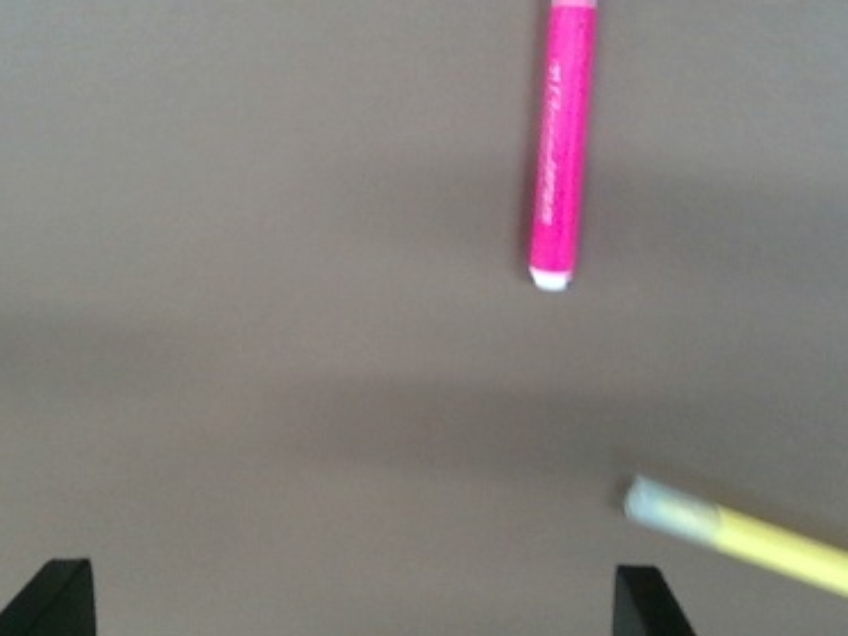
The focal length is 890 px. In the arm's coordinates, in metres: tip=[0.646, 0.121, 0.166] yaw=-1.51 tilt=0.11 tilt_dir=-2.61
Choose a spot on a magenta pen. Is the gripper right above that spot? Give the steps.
Magenta pen: pixel (564, 92)
Spot straight below the gripper: (365, 332)
Error right in the image ~ 0.070 m
Error up in the image ~ 0.086 m
Image right, in the arm's axes = (cos(yaw), sin(yaw)) = (cos(-1.51), sin(-1.51)) = (0.061, -0.998)
Image up, in the arm's axes = (-sin(yaw), cos(yaw)) = (0.998, 0.061)
Move = error right * image right + error up * image up = 0.070 * (0.061, -0.998) + 0.086 * (0.998, 0.061) = (0.090, -0.065) m
Target = tip + move = (0.646, 0.121) + (0.090, -0.065) = (0.736, 0.056) m
Distance to move = sqrt(0.090**2 + (-0.065)**2) = 0.111 m
Lined up (within 0.02 m)? 0.111 >= 0.02, so no
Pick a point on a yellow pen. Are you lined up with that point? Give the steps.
Yellow pen: pixel (778, 548)
Spot straight below the gripper: (365, 332)
Error right in the image ~ 0.160 m
Error up in the image ~ -0.092 m
Image right, in the arm's axes = (cos(yaw), sin(yaw)) = (cos(-1.51), sin(-1.51)) = (0.061, -0.998)
Image up, in the arm's axes = (-sin(yaw), cos(yaw)) = (0.998, 0.061)
Move = error right * image right + error up * image up = 0.160 * (0.061, -0.998) + (-0.092) * (0.998, 0.061) = (-0.082, -0.165) m
Target = tip + move = (0.646, 0.121) + (-0.082, -0.165) = (0.564, -0.044) m
Distance to move = sqrt((-0.082)**2 + (-0.165)**2) = 0.184 m
Lined up (within 0.02 m)? 0.184 >= 0.02, so no
